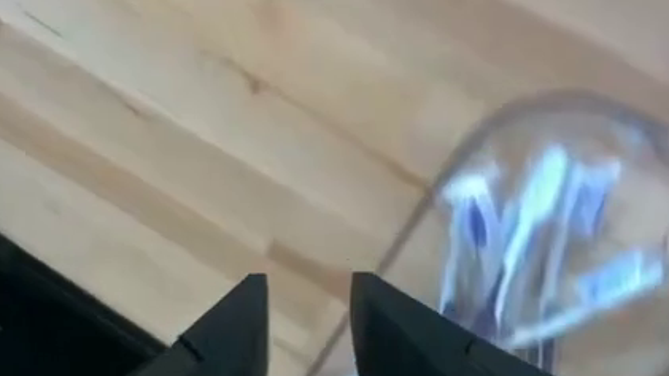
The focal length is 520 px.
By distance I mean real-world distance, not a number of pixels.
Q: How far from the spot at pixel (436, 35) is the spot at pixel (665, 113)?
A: About 0.11 meters
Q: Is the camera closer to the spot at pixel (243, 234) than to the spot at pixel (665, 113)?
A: Nope
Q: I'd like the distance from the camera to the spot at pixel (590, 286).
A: About 0.27 meters
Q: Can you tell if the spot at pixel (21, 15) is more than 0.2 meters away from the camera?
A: Yep
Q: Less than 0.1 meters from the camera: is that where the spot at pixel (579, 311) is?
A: Nope
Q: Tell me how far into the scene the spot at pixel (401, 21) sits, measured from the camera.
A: About 0.26 meters
